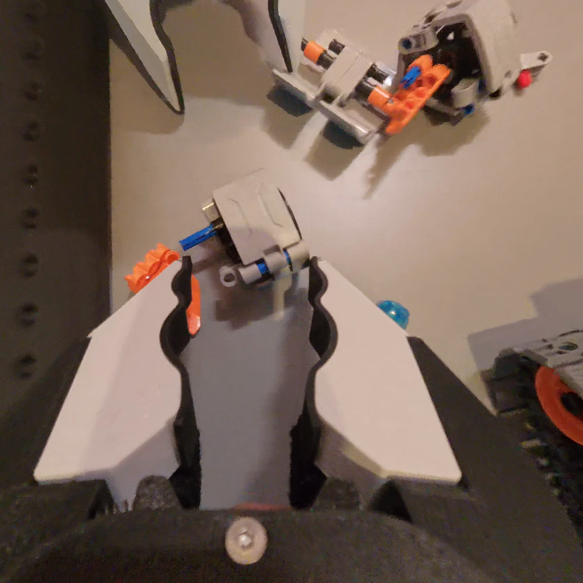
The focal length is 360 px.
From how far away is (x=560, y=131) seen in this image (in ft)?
0.626

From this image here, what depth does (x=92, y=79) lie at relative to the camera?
16.9 centimetres

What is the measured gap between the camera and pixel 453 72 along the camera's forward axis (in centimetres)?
17.1

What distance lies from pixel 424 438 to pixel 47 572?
6.4cm

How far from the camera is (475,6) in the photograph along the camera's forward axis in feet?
0.505

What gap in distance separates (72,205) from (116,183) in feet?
0.095

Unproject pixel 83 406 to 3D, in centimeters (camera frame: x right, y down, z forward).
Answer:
(-4.3, 2.3, 6.8)

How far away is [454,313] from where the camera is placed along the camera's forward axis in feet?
0.561

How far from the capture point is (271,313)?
16.6cm

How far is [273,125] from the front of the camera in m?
0.183

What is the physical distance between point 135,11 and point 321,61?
0.283 ft

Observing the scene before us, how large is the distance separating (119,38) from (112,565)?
23.9 centimetres

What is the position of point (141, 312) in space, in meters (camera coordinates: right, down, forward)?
(-0.043, 0.006, 0.095)

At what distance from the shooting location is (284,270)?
144 mm

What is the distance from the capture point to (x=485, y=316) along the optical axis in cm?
17.1

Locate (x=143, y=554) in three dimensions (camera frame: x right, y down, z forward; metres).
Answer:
(-0.020, 0.035, 0.045)
